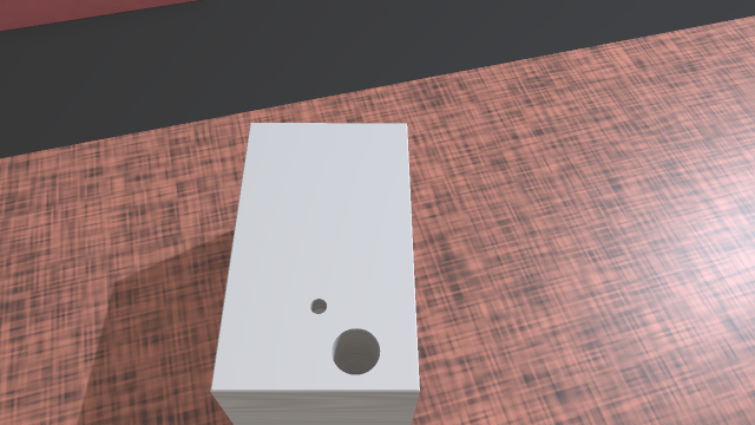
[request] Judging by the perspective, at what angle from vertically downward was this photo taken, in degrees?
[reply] 34
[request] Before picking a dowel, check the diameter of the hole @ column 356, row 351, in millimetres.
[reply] 18
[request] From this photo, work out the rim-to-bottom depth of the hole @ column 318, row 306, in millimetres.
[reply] 9
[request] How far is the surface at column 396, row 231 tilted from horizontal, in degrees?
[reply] 0
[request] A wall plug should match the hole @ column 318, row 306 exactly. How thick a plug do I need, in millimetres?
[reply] 7
